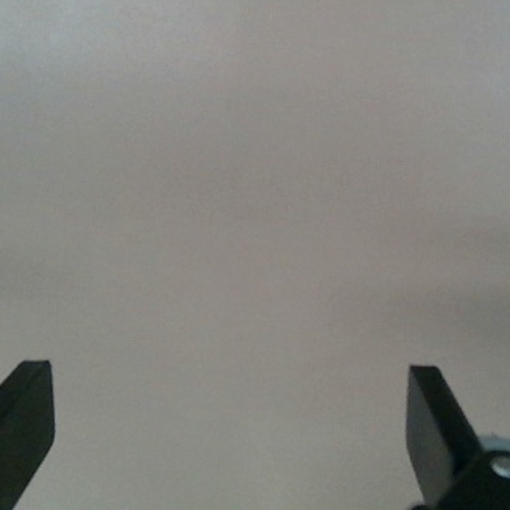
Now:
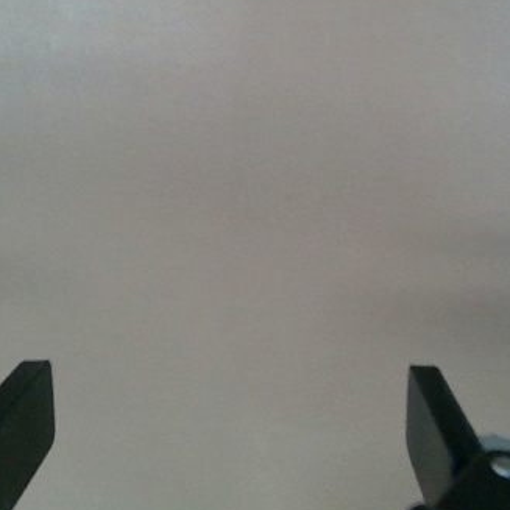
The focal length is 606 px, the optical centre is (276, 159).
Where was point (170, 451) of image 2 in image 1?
[169, 448]
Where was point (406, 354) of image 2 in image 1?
[406, 352]
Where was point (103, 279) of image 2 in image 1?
[102, 276]
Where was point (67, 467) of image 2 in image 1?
[66, 464]
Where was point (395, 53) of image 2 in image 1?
[396, 49]
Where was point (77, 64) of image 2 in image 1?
[76, 60]
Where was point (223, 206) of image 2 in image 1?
[223, 202]
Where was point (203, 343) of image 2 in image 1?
[202, 340]
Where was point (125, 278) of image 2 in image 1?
[124, 274]
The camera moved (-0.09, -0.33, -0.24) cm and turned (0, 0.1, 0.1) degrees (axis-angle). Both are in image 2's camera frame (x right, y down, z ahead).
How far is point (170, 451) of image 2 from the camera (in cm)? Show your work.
In image 1: (169, 448)
Lens distortion: small
With the camera's turn undone = (169, 448) rotated by (0, -0.1, -0.1) degrees = (168, 448)
Shift in y = 448 - 451 = -3 px, too small to triangulate
Estimated depth: about 63.7 cm
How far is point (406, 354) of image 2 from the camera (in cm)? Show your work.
In image 1: (406, 352)
Lens distortion: small
With the camera's turn undone = (406, 352) rotated by (0, -0.1, -0.1) degrees = (405, 352)
Shift in y = 352 - 354 = -2 px, too small to triangulate
Estimated depth: about 61.4 cm
